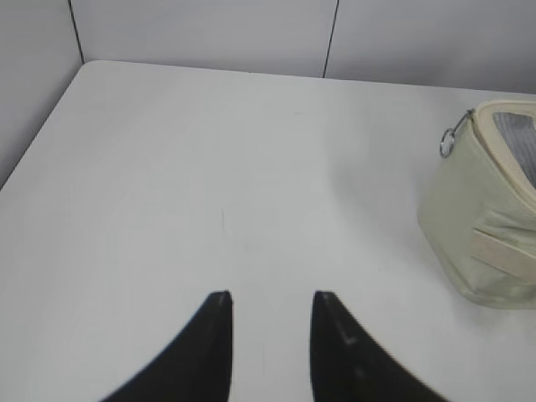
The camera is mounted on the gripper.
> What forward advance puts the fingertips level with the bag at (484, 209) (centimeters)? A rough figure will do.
Approximately 21 cm
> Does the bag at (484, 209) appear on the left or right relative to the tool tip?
Right
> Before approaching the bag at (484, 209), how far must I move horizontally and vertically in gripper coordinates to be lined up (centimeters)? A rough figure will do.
16 cm to the right / 5 cm down
